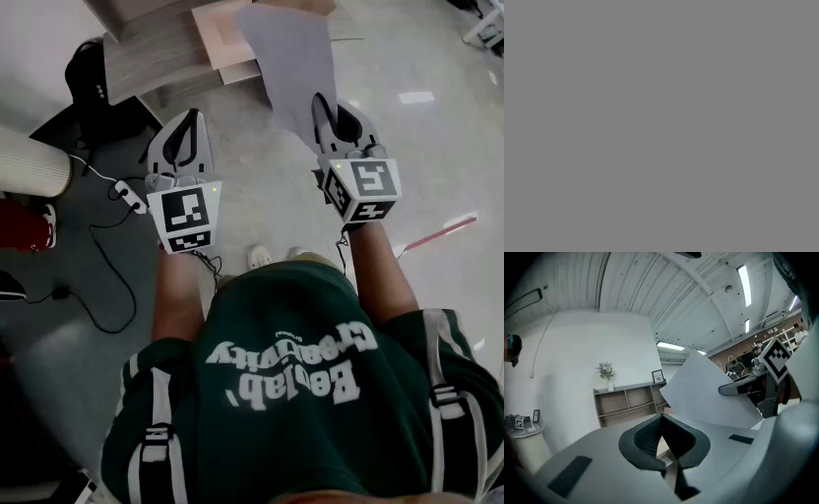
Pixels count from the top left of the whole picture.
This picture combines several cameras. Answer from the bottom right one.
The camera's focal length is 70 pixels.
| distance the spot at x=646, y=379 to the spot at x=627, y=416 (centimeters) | 56.4 |
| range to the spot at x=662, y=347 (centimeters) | 329.1 |
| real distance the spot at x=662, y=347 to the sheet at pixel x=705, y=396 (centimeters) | 339.4 |
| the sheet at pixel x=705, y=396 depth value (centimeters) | 21.3 |
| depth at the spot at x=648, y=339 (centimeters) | 134.8 |
